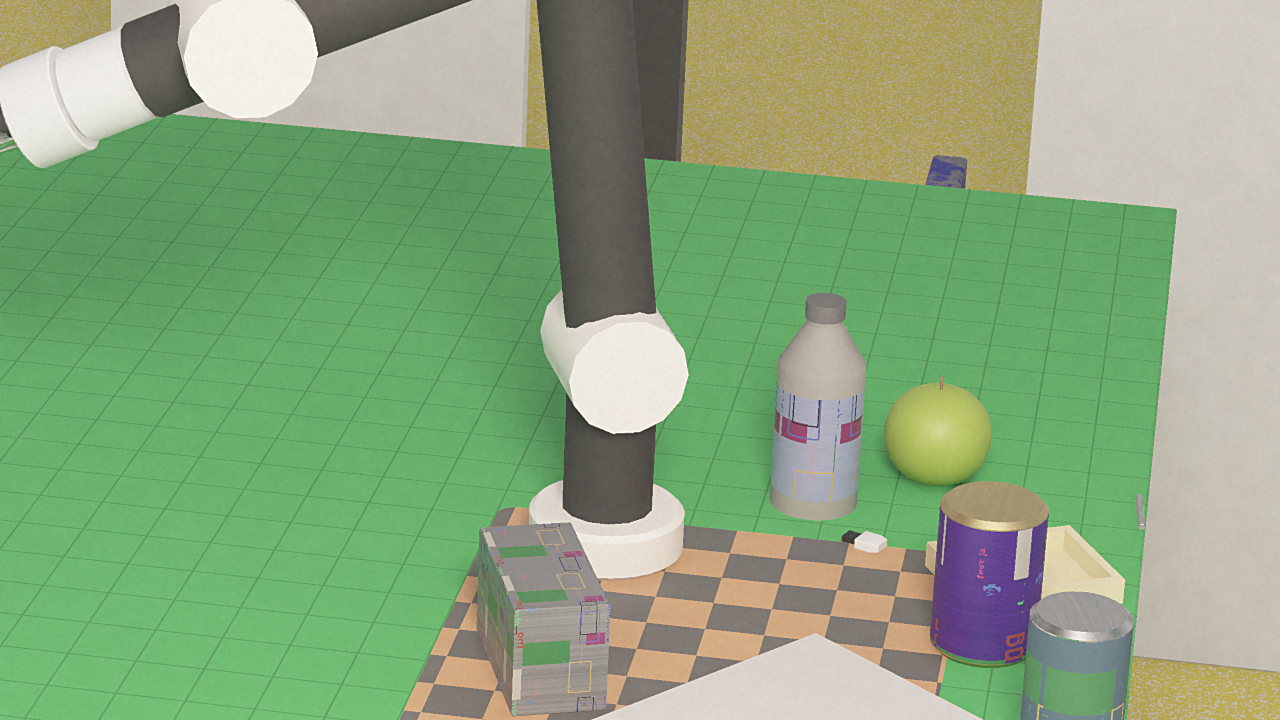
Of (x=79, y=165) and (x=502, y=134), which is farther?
(x=502, y=134)

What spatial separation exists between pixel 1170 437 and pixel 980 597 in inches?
69.33

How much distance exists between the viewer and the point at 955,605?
259.2cm

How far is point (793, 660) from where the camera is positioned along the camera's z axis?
254.5 cm

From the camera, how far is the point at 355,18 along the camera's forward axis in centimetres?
246.5

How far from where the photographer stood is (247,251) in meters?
3.266

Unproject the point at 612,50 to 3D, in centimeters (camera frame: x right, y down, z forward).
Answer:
(-1.9, -20.9, 257.1)

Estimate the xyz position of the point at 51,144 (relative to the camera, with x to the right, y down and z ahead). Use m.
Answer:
(-0.381, -0.140, 2.469)

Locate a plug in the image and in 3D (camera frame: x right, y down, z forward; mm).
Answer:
(865, 541), at (164, 132, 2766)

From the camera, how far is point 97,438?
2896 millimetres

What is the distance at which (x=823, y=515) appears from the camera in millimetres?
2812

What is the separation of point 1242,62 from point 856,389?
146.7cm

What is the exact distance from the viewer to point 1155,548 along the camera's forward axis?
435.6cm

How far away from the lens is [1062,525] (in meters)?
2.823

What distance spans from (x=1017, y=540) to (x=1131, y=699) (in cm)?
179.9

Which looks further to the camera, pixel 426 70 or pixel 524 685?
pixel 426 70

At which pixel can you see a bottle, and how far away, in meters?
(818, 416), 2.781 meters

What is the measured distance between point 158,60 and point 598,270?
0.363 meters

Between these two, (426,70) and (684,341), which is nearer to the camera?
(684,341)
